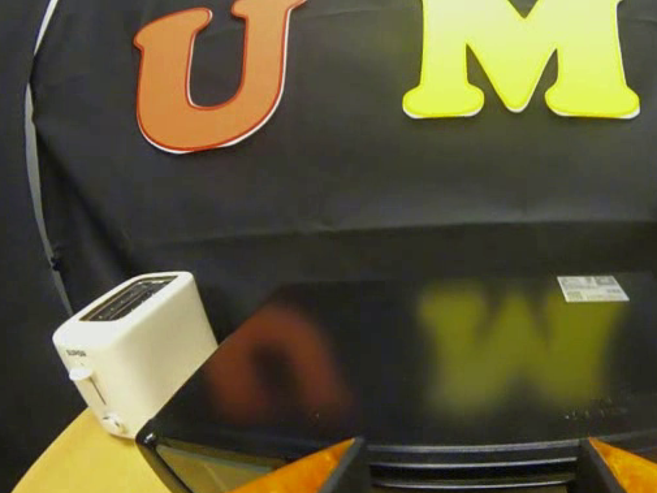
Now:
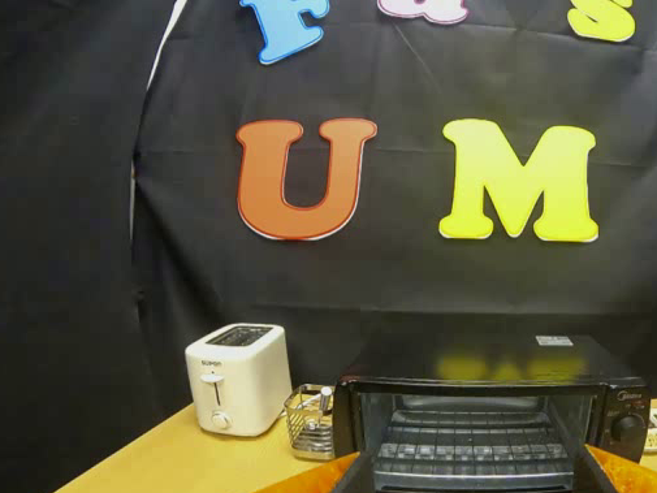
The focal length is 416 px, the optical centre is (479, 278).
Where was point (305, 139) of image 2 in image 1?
[214, 24]
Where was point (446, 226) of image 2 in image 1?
[415, 103]
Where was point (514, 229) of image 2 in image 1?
[516, 101]
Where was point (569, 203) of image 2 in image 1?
[595, 66]
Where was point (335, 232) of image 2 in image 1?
[257, 129]
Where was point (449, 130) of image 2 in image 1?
out of view
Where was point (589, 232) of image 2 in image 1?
[628, 105]
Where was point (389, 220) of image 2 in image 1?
[333, 106]
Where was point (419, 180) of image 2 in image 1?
[372, 47]
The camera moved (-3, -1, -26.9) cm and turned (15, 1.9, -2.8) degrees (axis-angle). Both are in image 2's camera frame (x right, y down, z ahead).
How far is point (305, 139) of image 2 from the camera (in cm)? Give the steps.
Same point in image 1: (214, 24)
Lens distortion: too large to triangulate
Estimated depth ≈ 78.4 cm
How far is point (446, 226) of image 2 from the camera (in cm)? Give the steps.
Same point in image 1: (415, 103)
Lens distortion: too large to triangulate
Estimated depth ≈ 83.3 cm
